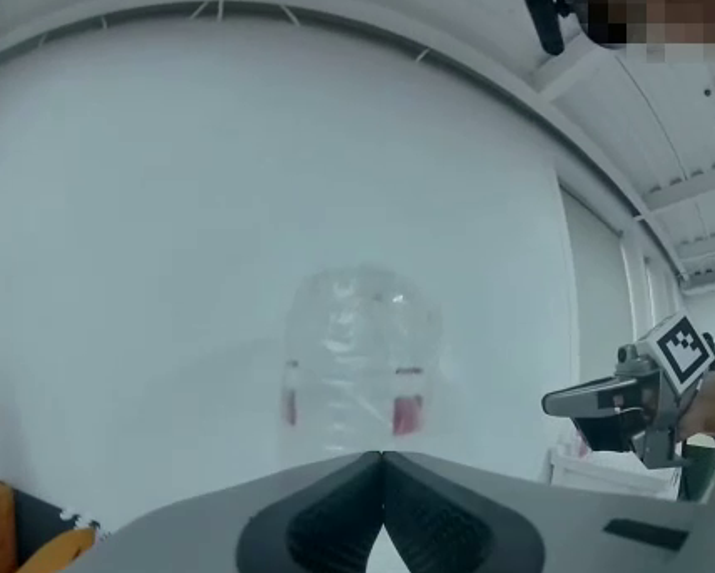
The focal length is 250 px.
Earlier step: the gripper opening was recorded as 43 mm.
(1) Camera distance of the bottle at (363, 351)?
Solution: 35.1 centimeters.
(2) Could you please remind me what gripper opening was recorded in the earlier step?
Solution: The recorded gripper opening was 43 mm.
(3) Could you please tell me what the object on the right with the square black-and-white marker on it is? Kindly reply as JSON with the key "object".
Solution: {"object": "hand-held gripper"}
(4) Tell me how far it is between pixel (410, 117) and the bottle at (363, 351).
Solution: 103.0 centimeters.
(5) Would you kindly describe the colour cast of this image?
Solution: Cool, slightly bluish-green.
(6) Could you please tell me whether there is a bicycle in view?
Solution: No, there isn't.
